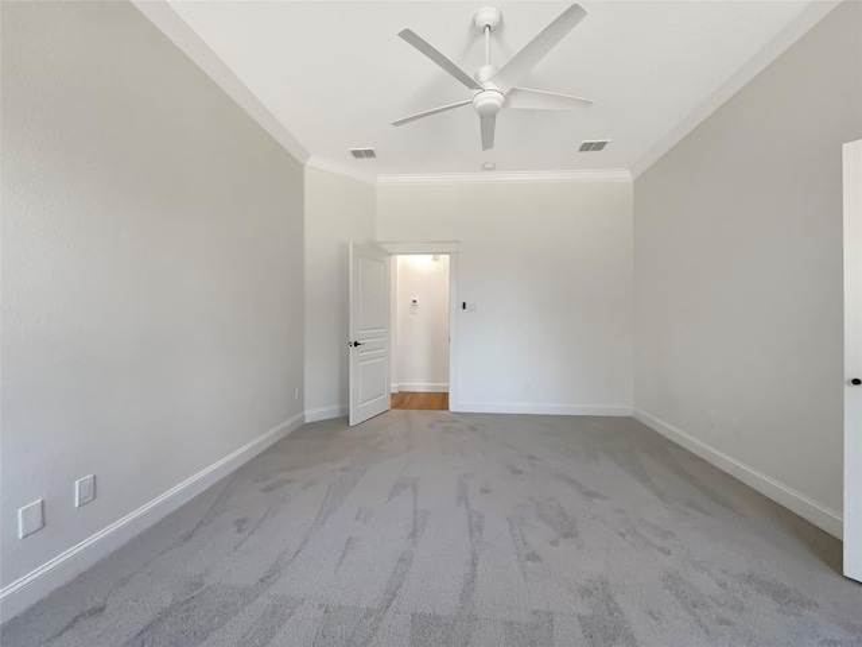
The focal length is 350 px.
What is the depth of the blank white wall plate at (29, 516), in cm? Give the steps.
Endpoints: (42, 499), (18, 538)
Real size ~ 18.8 cm
Size in pixels = sqrt((42 - 18)**2 + (538 - 499)**2) = 46 px
Distance from the camera = focal length * real size / size in pixels = 350 * 18.8 / 46 = 143.0 cm
